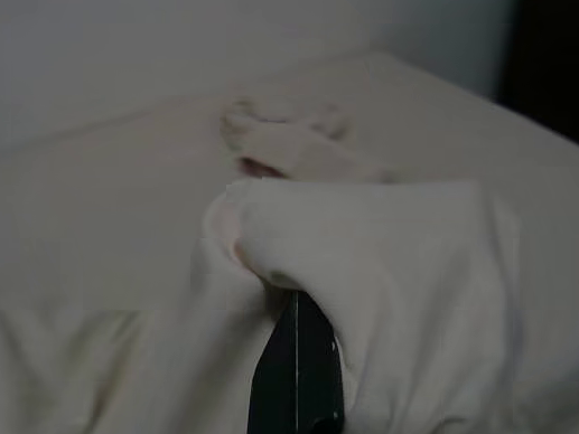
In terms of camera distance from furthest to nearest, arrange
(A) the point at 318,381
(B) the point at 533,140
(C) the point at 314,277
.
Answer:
(B) the point at 533,140, (C) the point at 314,277, (A) the point at 318,381

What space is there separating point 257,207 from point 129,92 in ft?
3.074

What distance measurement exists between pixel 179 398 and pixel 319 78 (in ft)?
3.344

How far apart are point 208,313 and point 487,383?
0.197 feet

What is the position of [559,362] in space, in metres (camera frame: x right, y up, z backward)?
(0.283, -0.153, -0.468)

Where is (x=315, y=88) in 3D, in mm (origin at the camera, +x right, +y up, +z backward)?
(58, 285, -1005)

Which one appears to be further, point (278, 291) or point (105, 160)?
point (105, 160)

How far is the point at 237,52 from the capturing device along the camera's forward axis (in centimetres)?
100.9

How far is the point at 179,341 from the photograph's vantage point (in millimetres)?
105

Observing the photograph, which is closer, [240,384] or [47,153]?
[240,384]

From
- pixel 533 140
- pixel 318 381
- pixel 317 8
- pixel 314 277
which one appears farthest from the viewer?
pixel 317 8

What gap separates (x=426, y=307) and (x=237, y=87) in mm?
1019

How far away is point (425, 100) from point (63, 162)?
2.397 feet

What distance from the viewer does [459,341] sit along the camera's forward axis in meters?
0.084

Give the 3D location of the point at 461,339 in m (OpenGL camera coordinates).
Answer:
(0.033, -0.023, -0.085)

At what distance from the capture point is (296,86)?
102.4 cm

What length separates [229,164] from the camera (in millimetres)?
807

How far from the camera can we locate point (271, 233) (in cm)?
11.2

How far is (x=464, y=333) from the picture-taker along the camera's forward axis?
0.086m

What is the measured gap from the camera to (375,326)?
83mm

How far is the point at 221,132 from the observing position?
889mm

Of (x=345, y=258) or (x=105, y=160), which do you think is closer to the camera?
(x=345, y=258)

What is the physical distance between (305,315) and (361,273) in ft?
0.051
